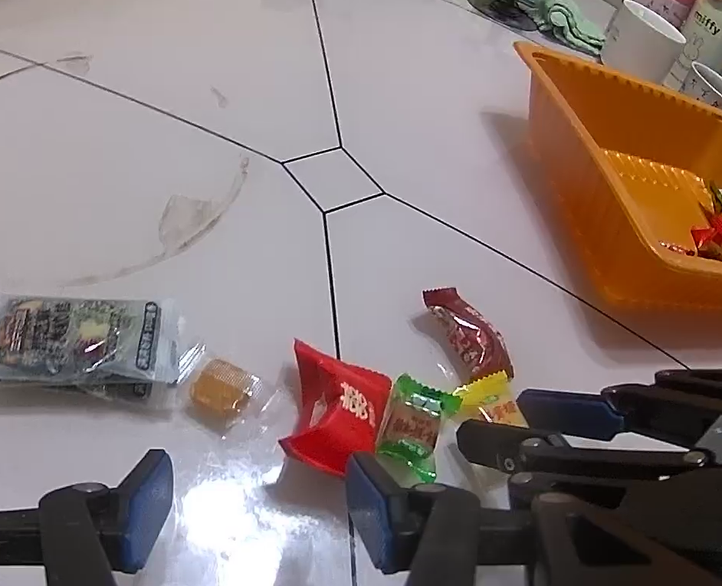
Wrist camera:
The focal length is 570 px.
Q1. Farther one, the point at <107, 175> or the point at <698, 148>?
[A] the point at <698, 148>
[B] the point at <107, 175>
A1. [A] the point at <698, 148>

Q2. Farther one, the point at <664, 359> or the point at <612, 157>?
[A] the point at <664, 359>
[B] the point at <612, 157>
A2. [B] the point at <612, 157>

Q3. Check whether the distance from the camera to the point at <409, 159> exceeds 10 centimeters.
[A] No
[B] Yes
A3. [B] Yes

